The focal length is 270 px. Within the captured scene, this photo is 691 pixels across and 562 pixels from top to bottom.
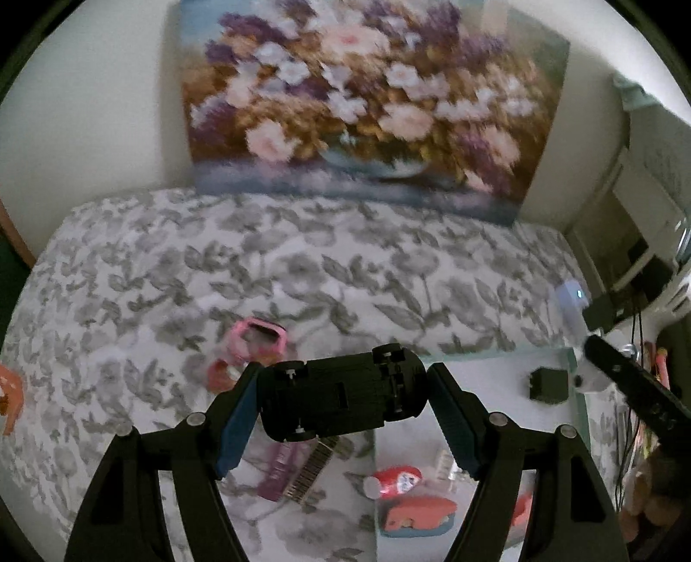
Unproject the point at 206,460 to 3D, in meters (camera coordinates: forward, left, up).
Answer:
(0.055, 0.038, -0.045)

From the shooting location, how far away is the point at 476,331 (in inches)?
12.05

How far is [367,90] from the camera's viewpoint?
0.926 ft

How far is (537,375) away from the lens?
0.26 metres

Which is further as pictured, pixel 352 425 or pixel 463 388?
pixel 463 388

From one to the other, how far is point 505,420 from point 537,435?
0.01m

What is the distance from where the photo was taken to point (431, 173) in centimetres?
37.2

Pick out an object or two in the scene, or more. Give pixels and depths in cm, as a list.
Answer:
- black toy car (341, 396): 10.3 cm
- bed (302, 268): 33.8 cm

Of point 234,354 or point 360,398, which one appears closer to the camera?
point 360,398

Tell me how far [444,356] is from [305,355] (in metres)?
0.15

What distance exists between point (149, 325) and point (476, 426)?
14.07 inches

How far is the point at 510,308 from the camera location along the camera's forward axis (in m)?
0.33

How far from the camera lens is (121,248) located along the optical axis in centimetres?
34.0

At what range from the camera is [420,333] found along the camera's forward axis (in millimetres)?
300

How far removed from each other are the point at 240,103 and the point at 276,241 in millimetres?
229

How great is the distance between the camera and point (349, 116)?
0.32 meters

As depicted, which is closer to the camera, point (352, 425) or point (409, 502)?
point (352, 425)

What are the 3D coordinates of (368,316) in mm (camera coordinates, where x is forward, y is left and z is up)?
(307, -27, -22)
